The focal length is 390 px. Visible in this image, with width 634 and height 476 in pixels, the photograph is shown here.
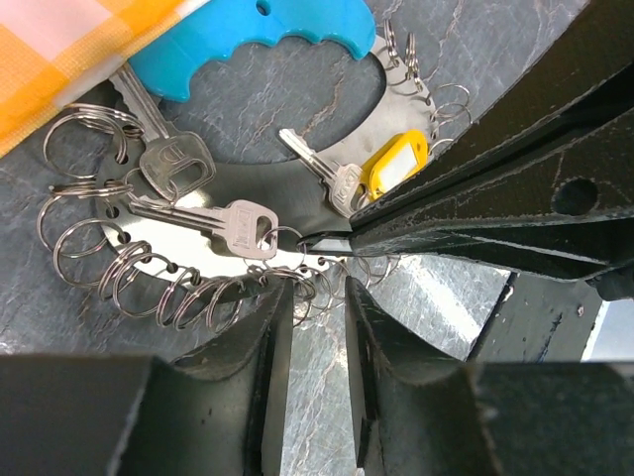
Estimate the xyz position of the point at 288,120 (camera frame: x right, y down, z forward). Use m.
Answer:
(-0.015, -0.051, 0.166)

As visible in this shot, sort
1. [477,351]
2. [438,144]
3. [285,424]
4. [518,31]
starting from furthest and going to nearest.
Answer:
1. [518,31]
2. [477,351]
3. [438,144]
4. [285,424]

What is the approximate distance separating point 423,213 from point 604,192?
4.6cm

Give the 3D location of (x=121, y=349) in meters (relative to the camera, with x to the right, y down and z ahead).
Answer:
(-0.069, 0.038, 0.132)

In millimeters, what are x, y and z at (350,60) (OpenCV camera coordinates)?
(13, -85, 184)

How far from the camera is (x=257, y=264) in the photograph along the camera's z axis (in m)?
0.158

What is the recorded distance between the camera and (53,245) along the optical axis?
0.121 meters

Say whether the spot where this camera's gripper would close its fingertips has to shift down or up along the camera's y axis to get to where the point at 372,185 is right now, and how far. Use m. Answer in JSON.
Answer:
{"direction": "up", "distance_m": 0.043}

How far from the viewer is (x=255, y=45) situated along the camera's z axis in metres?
0.158

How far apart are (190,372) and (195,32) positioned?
12.4 cm

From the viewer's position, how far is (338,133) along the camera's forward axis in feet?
0.593

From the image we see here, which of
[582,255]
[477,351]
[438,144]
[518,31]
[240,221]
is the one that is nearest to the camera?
[582,255]

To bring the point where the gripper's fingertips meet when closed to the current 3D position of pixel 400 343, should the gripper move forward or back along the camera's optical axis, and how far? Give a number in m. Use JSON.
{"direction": "back", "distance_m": 0.061}

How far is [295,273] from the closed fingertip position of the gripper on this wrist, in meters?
0.021

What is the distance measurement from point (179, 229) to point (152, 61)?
5.8cm

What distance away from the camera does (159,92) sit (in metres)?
0.134

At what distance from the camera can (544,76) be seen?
0.287 ft

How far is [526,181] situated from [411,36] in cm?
15.1

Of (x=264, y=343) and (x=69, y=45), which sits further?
(x=69, y=45)

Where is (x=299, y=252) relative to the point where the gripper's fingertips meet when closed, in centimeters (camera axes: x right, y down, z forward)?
(-0.8, -1.3, 1.9)

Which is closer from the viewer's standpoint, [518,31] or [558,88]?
[558,88]

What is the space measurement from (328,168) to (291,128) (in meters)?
0.023

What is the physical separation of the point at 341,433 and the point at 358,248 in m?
0.100

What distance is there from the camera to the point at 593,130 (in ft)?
0.253

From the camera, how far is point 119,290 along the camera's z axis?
0.131 m

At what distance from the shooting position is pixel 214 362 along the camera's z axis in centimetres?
7.3

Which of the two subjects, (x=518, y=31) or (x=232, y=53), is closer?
(x=232, y=53)
